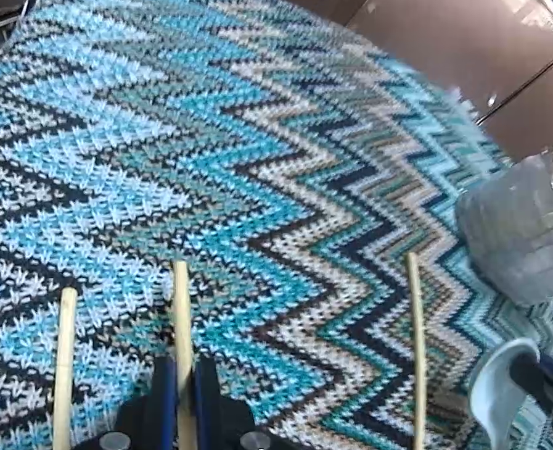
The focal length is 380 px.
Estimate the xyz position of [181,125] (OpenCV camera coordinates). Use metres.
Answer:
(-0.045, -0.050, 0.178)

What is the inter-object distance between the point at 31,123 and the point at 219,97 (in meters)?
0.101

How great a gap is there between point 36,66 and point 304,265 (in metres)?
0.167

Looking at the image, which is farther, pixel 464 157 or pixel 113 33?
pixel 464 157

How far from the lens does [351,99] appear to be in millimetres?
274

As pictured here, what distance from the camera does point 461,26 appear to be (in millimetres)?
812

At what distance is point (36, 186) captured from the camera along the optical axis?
0.416 ft

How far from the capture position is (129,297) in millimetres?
129

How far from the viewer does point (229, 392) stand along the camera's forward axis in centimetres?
13.4

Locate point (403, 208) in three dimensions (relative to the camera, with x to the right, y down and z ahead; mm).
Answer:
(86, -13, 246)

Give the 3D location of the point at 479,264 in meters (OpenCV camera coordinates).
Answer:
(0.166, 0.026, 0.274)

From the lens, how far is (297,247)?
0.595 feet

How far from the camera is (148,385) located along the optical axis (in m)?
0.119

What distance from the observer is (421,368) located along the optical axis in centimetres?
18.9

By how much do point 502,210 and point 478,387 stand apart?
0.447ft

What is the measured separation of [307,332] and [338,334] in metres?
0.018

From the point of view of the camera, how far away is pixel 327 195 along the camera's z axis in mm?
209

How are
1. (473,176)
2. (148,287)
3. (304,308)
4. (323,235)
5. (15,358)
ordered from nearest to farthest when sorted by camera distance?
(15,358)
(148,287)
(304,308)
(323,235)
(473,176)

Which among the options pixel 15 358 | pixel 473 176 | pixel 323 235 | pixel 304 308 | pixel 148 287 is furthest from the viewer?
pixel 473 176

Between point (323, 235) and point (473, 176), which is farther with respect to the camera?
point (473, 176)

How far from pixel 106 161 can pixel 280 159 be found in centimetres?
9.2

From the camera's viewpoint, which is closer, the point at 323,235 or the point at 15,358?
the point at 15,358

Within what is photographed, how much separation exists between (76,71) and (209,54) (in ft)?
0.277
